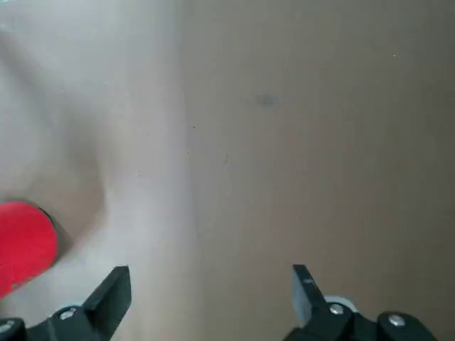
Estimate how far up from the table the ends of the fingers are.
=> 44.8 cm
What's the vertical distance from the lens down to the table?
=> 59.6 cm
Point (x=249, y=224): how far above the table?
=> 0.0 cm
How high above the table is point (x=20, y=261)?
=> 10.9 cm
